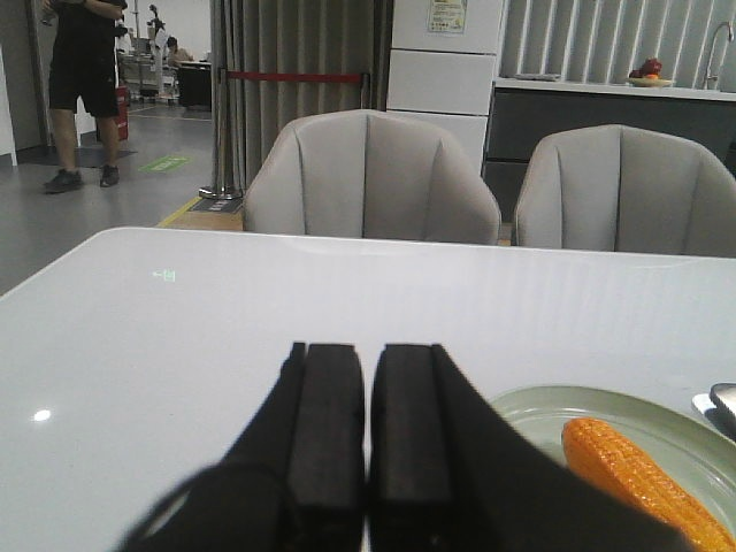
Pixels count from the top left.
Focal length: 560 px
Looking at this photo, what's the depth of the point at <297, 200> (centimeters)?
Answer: 108.8 cm
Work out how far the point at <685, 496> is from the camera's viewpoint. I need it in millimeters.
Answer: 318 mm
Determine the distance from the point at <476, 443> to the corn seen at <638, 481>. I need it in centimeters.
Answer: 30.7 cm
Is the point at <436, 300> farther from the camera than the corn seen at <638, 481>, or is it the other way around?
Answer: The point at <436, 300>
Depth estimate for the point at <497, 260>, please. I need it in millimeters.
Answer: 825 mm
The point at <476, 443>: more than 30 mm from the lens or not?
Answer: Yes
